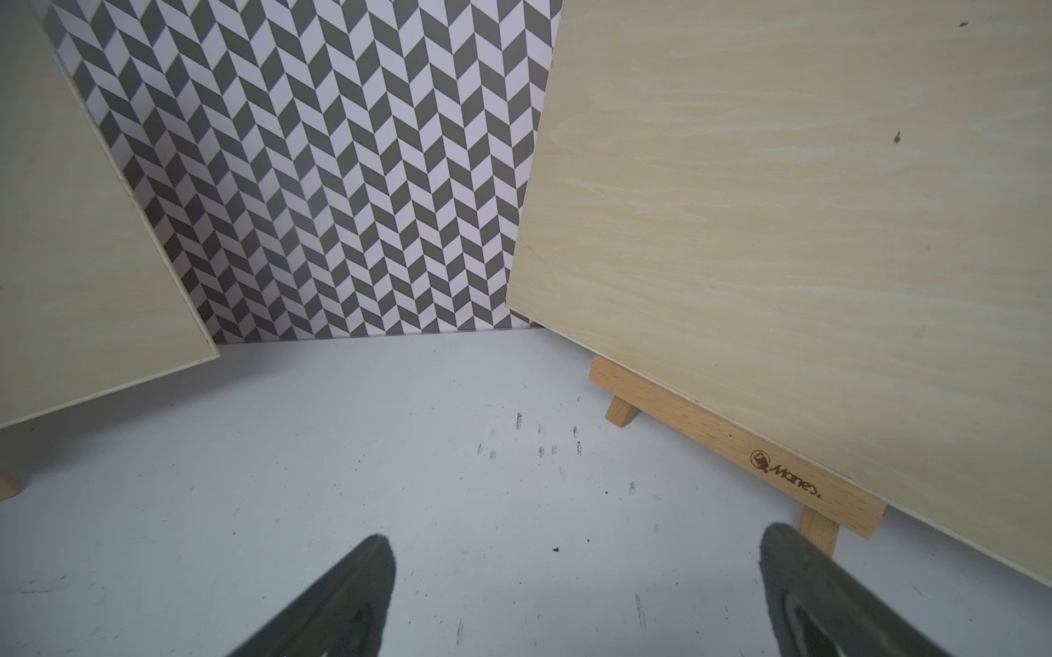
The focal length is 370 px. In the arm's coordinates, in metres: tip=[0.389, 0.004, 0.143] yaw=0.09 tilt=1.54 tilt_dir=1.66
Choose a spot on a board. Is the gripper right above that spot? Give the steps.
Board: pixel (787, 226)
Where the gripper would land: below the image
Offset right in the image ~ 0.137 m
Offset up in the image ~ 0.157 m
Image right, in the arm's axes = (cos(yaw), sin(yaw)) = (cos(0.09), sin(0.09)) = (0.996, 0.090)
Image up, in the arm's axes = (-sin(yaw), cos(yaw)) = (-0.090, 0.996)
Move = offset right * image right + offset up * image up = 0.137 * (0.996, 0.090) + 0.157 * (-0.090, 0.996) = (0.122, 0.169) m
Goal = tip + move = (0.389, 0.004) + (0.122, 0.169) = (0.511, 0.173) m
Length of the move = sqrt(0.122**2 + 0.169**2) = 0.208 m
Lined up (within 0.02 m)? 0.208 >= 0.02, so no
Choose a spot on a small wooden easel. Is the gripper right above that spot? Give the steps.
Small wooden easel: pixel (838, 502)
Where the gripper would land: below the image
Offset right in the image ~ 0.156 m
Offset up in the image ~ 0.081 m
Image right, in the arm's axes = (cos(yaw), sin(yaw)) = (cos(0.09), sin(0.09)) = (0.996, 0.090)
Image up, in the arm's axes = (-sin(yaw), cos(yaw)) = (-0.090, 0.996)
Move = offset right * image right + offset up * image up = 0.156 * (0.996, 0.090) + 0.081 * (-0.090, 0.996) = (0.148, 0.095) m
Goal = tip + move = (0.389, 0.004) + (0.148, 0.095) = (0.537, 0.099) m
Length of the move = sqrt(0.148**2 + 0.095**2) = 0.176 m
Lined up (within 0.02 m)? 0.176 >= 0.02, so no
